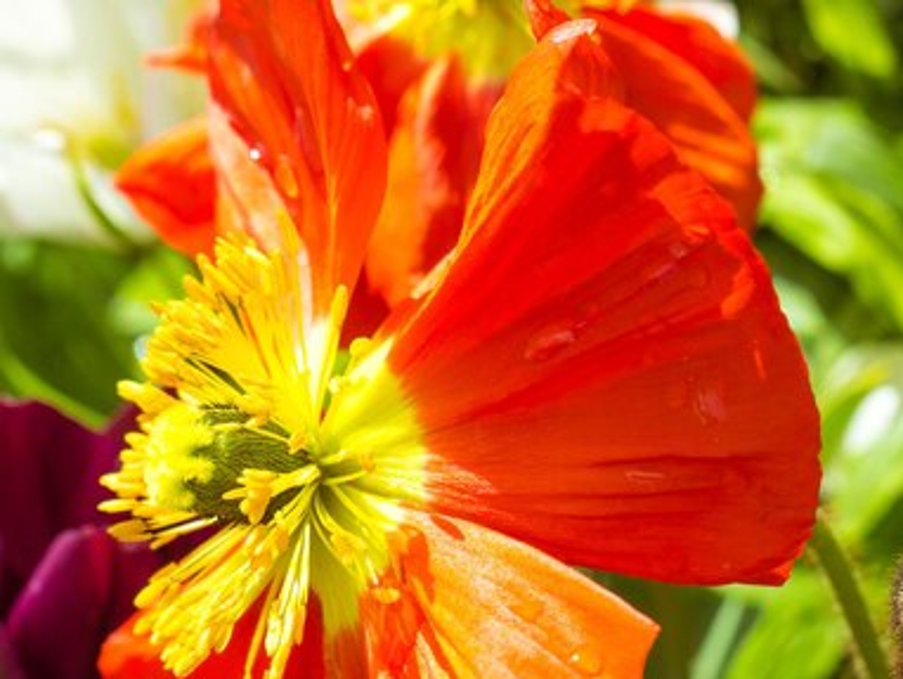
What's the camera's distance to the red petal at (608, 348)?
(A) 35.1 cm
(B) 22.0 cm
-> B
